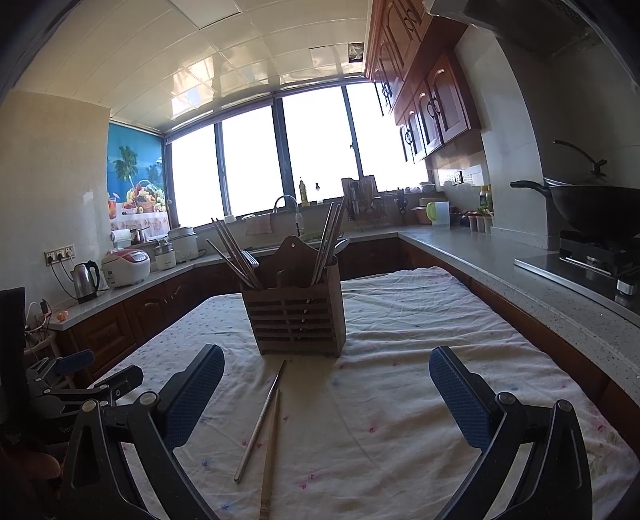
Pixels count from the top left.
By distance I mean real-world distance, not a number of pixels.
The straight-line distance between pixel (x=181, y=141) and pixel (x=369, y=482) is 3.0m.
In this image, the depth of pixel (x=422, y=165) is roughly 1.9m.
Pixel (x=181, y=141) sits 2.1m from the camera.
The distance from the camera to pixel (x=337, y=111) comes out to 1.9m.
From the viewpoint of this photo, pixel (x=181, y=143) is 2.1m away.
